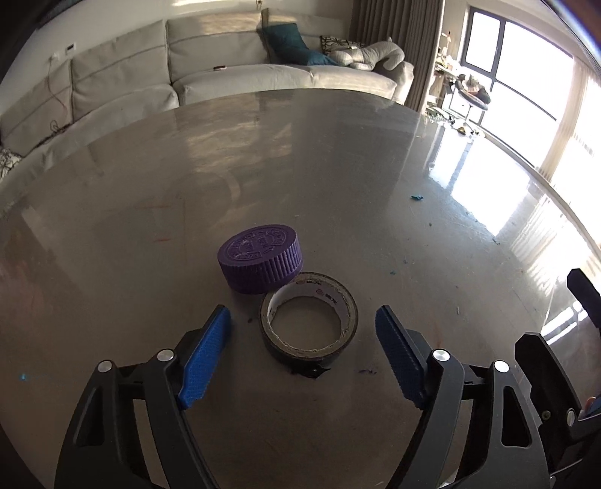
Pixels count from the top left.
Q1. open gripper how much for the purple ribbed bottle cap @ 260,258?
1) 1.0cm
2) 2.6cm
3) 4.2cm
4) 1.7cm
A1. 3

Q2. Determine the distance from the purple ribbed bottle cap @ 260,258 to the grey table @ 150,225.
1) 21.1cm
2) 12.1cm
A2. 2

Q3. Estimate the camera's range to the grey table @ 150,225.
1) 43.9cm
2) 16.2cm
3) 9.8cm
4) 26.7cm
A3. 2

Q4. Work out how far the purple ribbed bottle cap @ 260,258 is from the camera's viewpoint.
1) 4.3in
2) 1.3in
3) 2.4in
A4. 1

